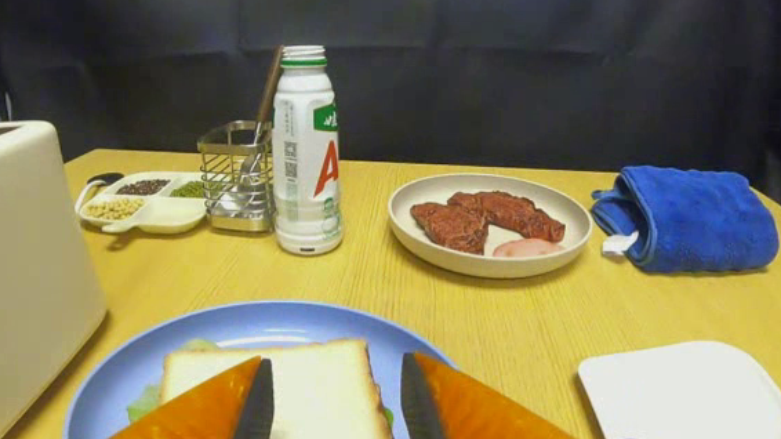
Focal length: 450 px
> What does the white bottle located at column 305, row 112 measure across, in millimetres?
Roughly 57 millimetres.
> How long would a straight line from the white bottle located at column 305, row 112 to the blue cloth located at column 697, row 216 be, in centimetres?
Roughly 40.6 centimetres.
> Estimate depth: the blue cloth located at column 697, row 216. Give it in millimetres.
Roughly 353 millimetres.
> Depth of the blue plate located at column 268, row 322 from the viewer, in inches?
Roughly 11.6 inches.
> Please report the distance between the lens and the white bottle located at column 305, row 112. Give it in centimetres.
Roughly 36.6 centimetres.
